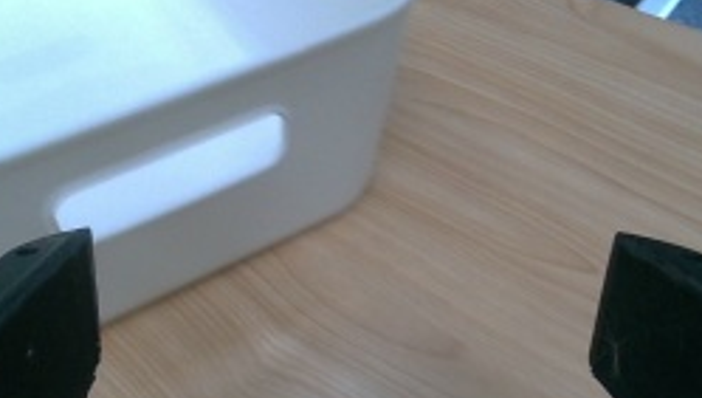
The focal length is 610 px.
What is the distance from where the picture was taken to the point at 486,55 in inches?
12.89

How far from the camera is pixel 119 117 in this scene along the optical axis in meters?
0.145

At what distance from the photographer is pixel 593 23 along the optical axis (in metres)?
0.351

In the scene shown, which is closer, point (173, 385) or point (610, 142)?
point (173, 385)

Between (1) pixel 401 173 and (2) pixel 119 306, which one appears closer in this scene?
(2) pixel 119 306

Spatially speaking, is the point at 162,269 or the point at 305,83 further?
the point at 162,269

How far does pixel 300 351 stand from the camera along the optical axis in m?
0.207

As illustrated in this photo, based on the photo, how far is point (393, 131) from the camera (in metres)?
0.286

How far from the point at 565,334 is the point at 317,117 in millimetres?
115

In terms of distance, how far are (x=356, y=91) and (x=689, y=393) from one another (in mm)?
136

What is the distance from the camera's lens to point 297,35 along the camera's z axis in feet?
0.945

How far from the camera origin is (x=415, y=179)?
10.45 inches

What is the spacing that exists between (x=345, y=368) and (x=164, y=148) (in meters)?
0.096

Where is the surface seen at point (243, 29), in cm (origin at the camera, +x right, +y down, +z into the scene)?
(-5.7, -8.9, 32.4)

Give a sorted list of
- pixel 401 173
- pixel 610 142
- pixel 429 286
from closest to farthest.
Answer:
pixel 429 286 → pixel 401 173 → pixel 610 142

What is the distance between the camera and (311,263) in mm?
233

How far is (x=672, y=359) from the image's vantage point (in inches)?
3.22

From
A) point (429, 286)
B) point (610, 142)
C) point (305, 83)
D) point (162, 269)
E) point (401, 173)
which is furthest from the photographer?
point (610, 142)

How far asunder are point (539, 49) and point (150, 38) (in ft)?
0.669

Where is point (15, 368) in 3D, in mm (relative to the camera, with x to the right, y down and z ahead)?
(-38, 19, 65)

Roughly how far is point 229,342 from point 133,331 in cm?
3.5

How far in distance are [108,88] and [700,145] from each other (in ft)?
0.901

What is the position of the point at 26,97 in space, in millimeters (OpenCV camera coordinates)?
(-159, -50, 287)
